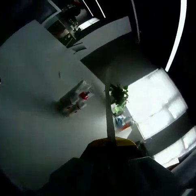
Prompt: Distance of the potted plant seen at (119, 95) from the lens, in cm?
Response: Approx. 121.2 centimetres.

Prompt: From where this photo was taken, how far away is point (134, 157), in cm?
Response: Approx. 5.9 centimetres.

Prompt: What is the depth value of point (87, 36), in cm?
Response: Approx. 216.1 centimetres.

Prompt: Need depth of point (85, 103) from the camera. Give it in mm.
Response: Approx. 385 millimetres.

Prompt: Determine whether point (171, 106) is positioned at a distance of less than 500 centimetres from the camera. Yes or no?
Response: Yes.

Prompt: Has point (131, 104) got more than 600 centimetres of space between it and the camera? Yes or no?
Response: No.

